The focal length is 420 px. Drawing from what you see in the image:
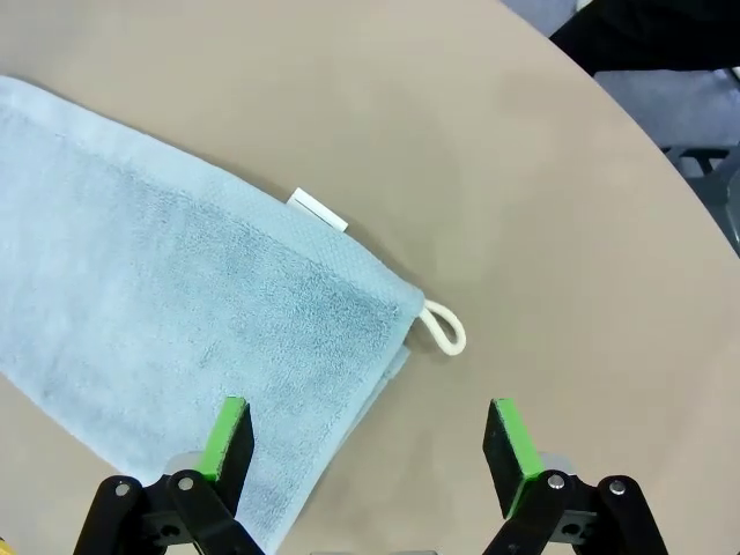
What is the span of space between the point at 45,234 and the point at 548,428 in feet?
1.04

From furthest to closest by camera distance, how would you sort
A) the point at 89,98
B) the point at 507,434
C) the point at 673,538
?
the point at 673,538, the point at 89,98, the point at 507,434

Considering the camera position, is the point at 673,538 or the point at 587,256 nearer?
the point at 587,256

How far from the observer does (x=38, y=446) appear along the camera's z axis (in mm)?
218

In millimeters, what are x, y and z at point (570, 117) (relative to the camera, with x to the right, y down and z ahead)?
(104, -89, 190)

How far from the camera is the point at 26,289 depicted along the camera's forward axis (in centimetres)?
20.1

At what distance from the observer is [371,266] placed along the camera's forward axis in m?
0.20

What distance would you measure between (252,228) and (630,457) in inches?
10.43

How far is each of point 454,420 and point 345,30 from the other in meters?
0.21

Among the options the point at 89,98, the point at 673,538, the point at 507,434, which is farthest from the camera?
the point at 673,538

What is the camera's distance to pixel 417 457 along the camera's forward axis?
216 mm

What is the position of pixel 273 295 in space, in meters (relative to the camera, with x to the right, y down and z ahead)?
(-0.048, 0.004, 0.202)

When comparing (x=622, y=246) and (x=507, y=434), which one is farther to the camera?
(x=622, y=246)

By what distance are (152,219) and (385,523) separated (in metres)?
0.22

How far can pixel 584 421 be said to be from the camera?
0.703ft

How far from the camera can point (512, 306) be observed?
204 mm

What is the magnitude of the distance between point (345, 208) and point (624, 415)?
0.666 feet

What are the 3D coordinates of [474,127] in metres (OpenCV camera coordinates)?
(0.050, -0.078, 0.192)

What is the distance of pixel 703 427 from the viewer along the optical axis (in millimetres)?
218

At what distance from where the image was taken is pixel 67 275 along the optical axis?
0.20m

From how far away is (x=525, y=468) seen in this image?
0.338 feet

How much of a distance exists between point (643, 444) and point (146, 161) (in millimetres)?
340
